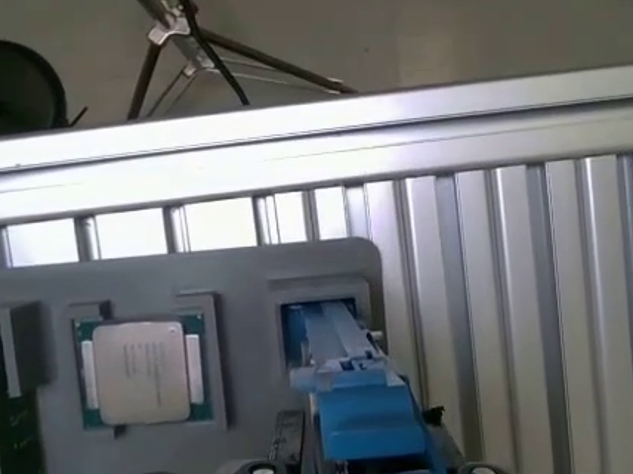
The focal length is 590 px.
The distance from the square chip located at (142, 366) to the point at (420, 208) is 13.6 cm.
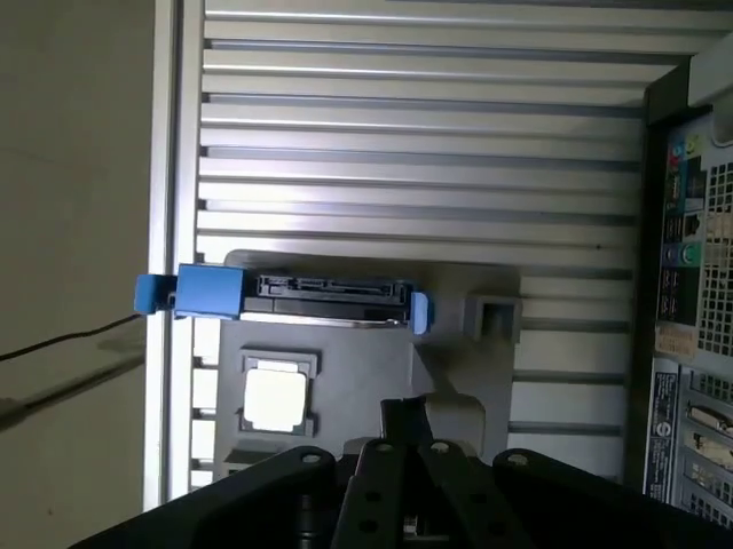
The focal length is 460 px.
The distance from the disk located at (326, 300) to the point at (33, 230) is 132.5 cm.
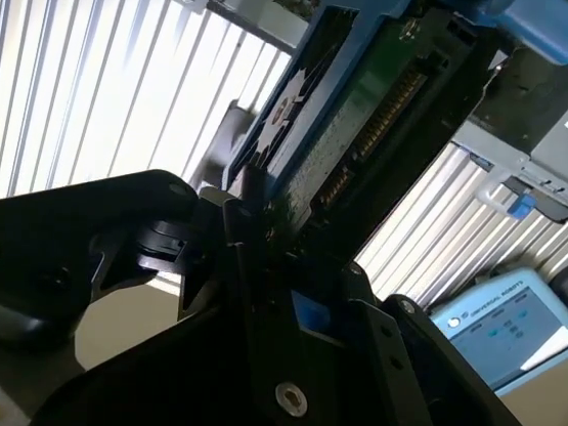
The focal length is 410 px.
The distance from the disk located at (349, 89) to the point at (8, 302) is 10.0 cm.
